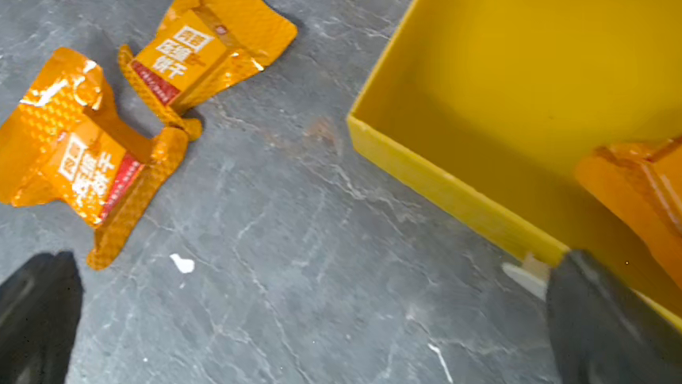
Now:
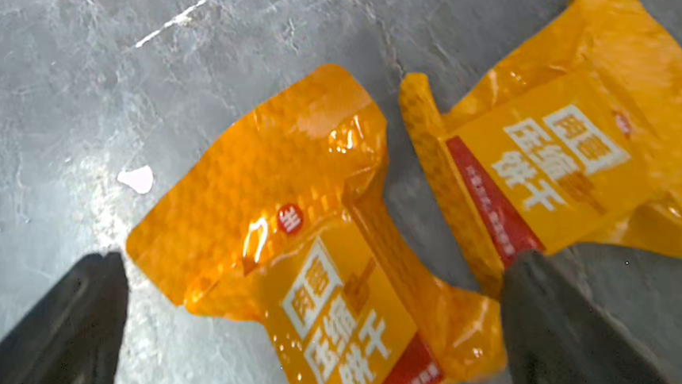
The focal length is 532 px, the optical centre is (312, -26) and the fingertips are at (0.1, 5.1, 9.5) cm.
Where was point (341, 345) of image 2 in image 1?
[90, 174]
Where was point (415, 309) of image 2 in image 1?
[128, 145]
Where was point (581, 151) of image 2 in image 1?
[192, 44]
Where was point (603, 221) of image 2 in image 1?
[206, 69]
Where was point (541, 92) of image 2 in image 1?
[172, 26]
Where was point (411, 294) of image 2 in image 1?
[126, 141]
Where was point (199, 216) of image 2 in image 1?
[11, 152]
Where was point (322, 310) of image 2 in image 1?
[79, 163]
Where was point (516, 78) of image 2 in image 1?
[167, 27]
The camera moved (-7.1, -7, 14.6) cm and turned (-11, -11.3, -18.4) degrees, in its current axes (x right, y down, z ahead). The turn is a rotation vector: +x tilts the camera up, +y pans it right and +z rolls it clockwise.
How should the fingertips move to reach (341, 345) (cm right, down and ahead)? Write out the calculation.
Match in image 1: (90, 174)
Lens distortion: small
Corrected for the turn = (90, 174) rotated by (11, 11.3, 18.4) degrees = (180, 1)
Shift in y = 1 − 345 = -344 px
Pixels from centre = 1 − (-26) = 27 px
Depth = (focal length × move down − pixels from centre × move ahead) / shift = (532 × (-7) − 27 × 14.6) / (-344) = (-3724 − 394.2) / (-344) = -4118.2 / (-344) = 12.0 cm
Right of the camera ≈ 0.7 cm
Down from the camera ≈ 7.8 cm
From the fingertips = (right, down, depth) − fingertips = (0.7, 7.8, 12.0) − (0.1, 5.1, 9.5) = (0.6, 2.7, 2.5) cm
Would closing now pinch that exact spot? no
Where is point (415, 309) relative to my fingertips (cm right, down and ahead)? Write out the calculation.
Match in image 1: (128, 145)
Lens distortion: small
Corrected for the turn = (128, 145) rotated by (11, 11.3, 18.4) degrees = (217, -11)
Shift in y = -11 − 309 = -320 px
Pixels from centre = -11 − (-26) = 15 px
Depth = (focal length × move down − pixels from centre × move ahead) / shift = (532 × (-7) − 15 × 14.6) / (-320) = (-3724 − 219) / (-320) = -3943 / (-320) = 12.3 cm
Right of the camera ≈ 2.4 cm
Down from the camera ≈ 7.2 cm
From the fingertips = (right, down, depth) − fingertips = (2.4, 7.2, 12.3) − (0.1, 5.1, 9.5) = (2.3, 2.1, 2.8) cm
Would closing now pinch that exact spot? no
